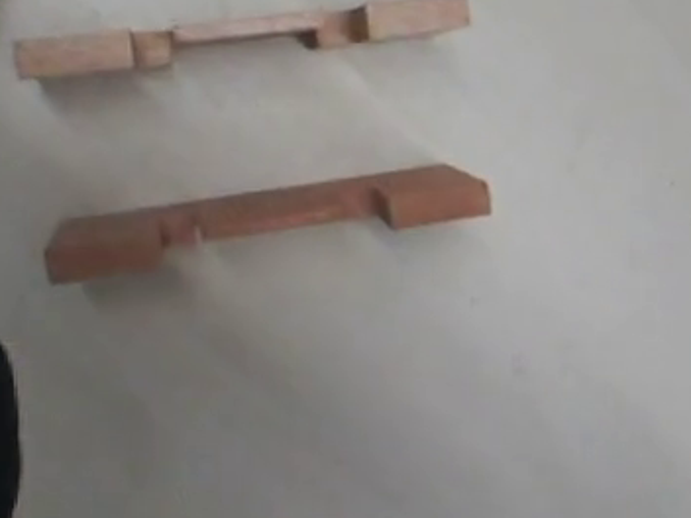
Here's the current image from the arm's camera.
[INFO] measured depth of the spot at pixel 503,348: 19.9 centimeters
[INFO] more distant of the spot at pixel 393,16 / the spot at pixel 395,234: the spot at pixel 395,234
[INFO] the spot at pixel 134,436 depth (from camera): 18.6 centimeters
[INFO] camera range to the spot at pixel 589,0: 19.3 centimeters
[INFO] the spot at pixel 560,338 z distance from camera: 20.1 centimeters
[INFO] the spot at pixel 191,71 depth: 17.9 centimeters
